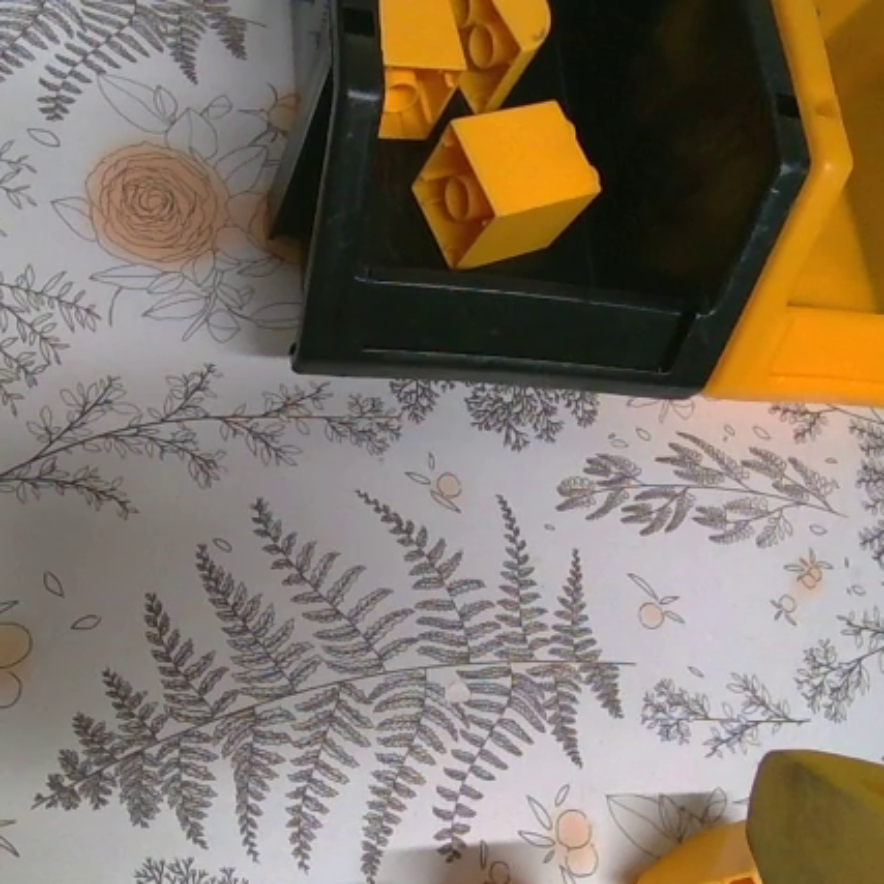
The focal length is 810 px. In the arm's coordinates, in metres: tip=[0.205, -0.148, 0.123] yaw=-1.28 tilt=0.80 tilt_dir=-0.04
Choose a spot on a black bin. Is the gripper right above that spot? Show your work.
Black bin: at (535, 332)
Going straight down, the gripper lands at: (207, 768)
Error right in the image: about 0.076 m
Error up in the image: about 0.107 m
Image right, in the arm's axes = (cos(yaw), sin(yaw)) = (cos(-1.28), sin(-1.28)) = (0.287, -0.958)
Image up, in the arm's axes = (-sin(yaw), cos(yaw)) = (0.958, 0.287)
Move = error right * image right + error up * image up = 0.076 * (0.287, -0.958) + 0.107 * (0.958, 0.287) = (0.124, -0.042) m
Goal = tip + move = (0.205, -0.148) + (0.124, -0.042) = (0.329, -0.190) m
Distance to move = sqrt(0.124^2 + (-0.042)^2) = 0.131 m
Lined up (within 0.02 m)? 0.131 >= 0.02, so no
